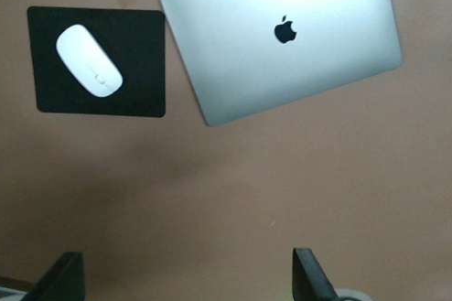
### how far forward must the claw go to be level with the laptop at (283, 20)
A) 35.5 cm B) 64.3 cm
A

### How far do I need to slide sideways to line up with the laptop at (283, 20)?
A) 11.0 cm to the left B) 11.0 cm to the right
B

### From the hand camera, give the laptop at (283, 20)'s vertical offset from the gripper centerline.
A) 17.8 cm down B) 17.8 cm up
B

